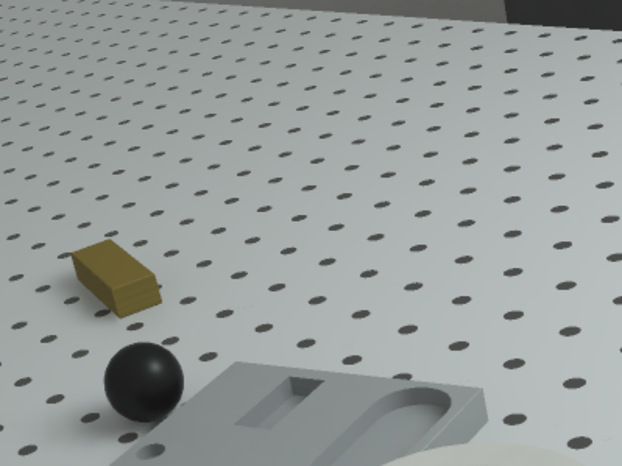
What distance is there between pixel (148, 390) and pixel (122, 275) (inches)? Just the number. 7
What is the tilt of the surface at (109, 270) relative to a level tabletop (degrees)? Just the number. 0
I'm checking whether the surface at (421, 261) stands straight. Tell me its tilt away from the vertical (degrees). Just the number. 90
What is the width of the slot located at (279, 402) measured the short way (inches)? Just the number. 1
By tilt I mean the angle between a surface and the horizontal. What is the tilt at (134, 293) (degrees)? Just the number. 90
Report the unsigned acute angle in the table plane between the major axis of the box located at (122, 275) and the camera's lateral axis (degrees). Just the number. 64
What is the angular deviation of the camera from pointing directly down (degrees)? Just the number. 69
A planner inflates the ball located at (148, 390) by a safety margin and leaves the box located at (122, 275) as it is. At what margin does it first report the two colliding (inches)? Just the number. 5
